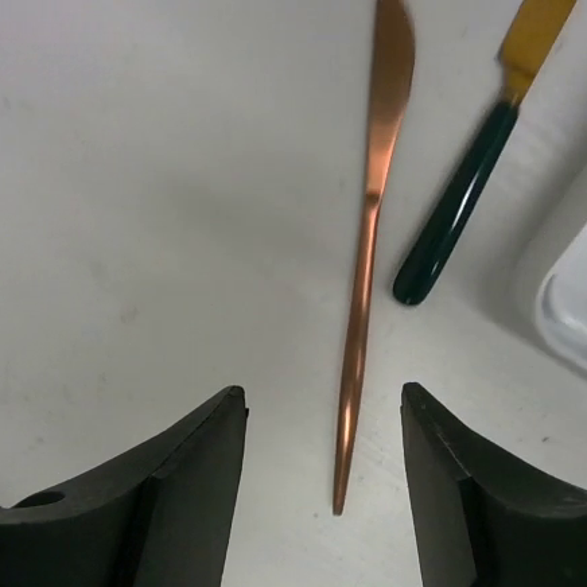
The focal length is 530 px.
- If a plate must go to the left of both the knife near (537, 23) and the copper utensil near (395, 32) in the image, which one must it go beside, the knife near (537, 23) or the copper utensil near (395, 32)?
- the copper utensil
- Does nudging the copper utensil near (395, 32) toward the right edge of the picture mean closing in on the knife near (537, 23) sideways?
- yes
